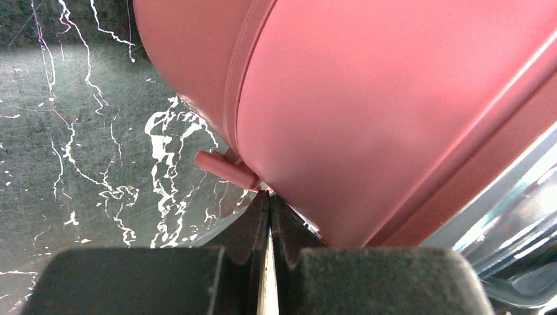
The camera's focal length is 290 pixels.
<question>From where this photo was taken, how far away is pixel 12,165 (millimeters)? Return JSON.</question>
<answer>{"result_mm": 157}</answer>
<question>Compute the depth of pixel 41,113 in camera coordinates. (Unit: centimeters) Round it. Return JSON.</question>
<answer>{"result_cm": 15}</answer>
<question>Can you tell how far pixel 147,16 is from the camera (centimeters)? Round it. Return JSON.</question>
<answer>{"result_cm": 13}</answer>
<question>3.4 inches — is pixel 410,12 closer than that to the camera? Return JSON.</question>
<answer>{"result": true}</answer>
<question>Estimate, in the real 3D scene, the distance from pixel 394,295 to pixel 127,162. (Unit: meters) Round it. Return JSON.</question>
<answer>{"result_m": 0.23}</answer>
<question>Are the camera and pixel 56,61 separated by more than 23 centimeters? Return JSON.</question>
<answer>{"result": false}</answer>
